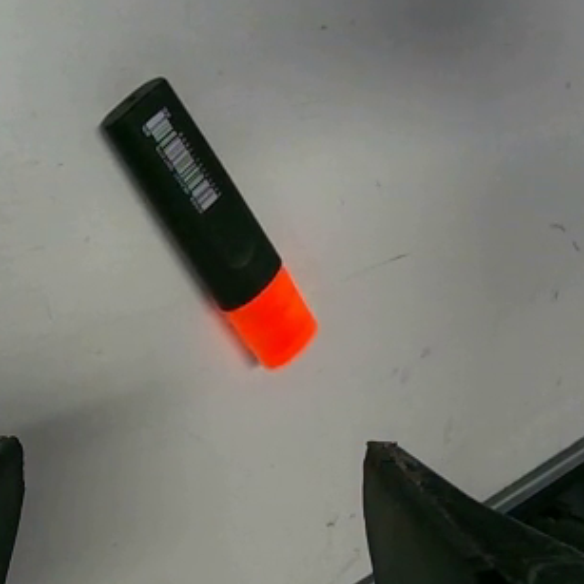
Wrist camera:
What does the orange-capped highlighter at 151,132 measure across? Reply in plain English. Around 0.026 meters, I'd say.
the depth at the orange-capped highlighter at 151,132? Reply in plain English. Its depth is about 0.214 meters.
